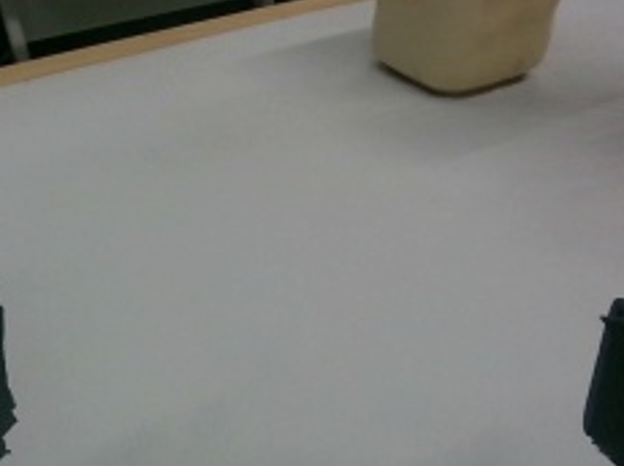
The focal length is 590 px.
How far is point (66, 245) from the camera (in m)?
0.246
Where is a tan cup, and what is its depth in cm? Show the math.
Location: (465, 14)
Edge pixels: (373, 33), (549, 33)
Size in the image = 549 - 373 = 176 px
True size ≈ 9.7 cm
Distance = focal length × true size / size in the image = 590 × 9.7 / 176 = 32.5 cm
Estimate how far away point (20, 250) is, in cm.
24.4
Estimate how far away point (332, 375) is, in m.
0.188
